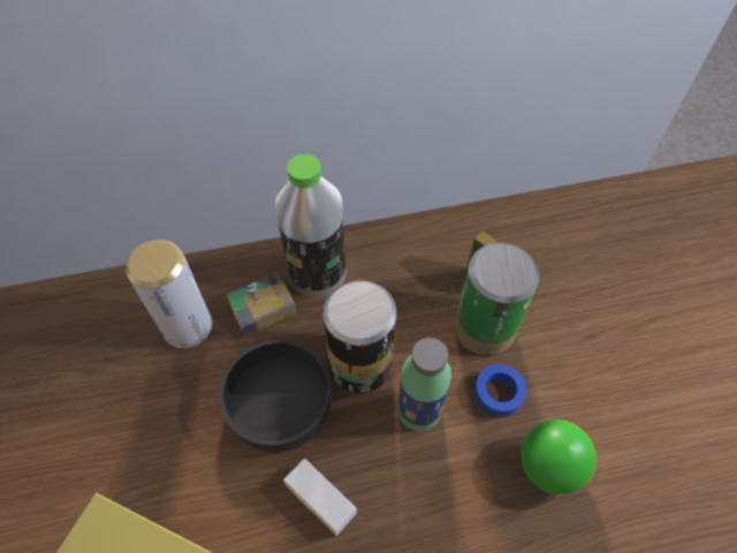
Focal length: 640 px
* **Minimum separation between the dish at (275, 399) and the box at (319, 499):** 16 mm
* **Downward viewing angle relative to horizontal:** 58°
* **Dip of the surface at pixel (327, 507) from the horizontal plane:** 0°
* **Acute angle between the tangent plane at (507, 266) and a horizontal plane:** 0°
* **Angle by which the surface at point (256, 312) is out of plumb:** 89°
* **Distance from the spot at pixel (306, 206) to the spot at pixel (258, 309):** 148 mm
